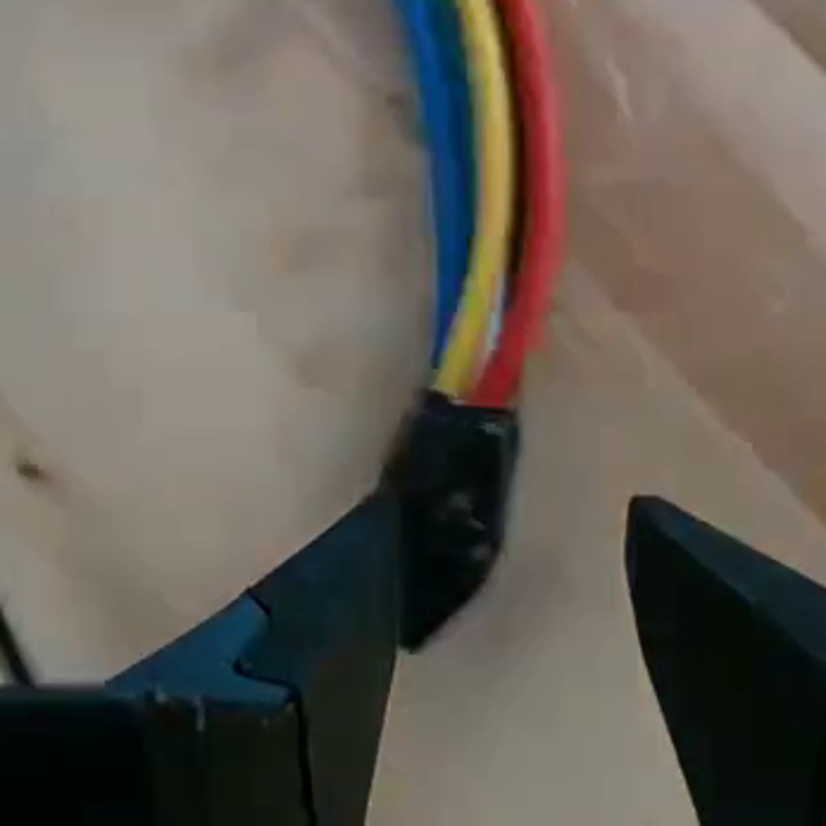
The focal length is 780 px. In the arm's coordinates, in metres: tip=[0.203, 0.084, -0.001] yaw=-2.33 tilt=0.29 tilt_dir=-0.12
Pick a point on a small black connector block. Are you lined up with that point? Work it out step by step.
Small black connector block: at (453, 505)
Going straight down, the gripper lands at: (533, 503)
Error right in the picture ≈ -0.011 m
Error up in the picture ≈ 0.004 m
Picture right, in the arm's axes = (cos(yaw), sin(yaw)) = (cos(-2.33), sin(-2.33)) = (-0.688, -0.725)
Picture up, in the arm's axes = (-sin(yaw), cos(yaw)) = (0.725, -0.688)
Move = error right · picture right + error up · picture up = -0.011 · (-0.688, -0.725) + 0.004 · (0.725, -0.688) = (0.010, 0.005) m
Goal = tip + move = (0.203, 0.084) + (0.010, 0.005) = (0.213, 0.089) m
Length of the move = √(0.010² + 0.005²) = 0.011 m
Lined up (within 0.02 m)? 0.011 < 0.02, so yes
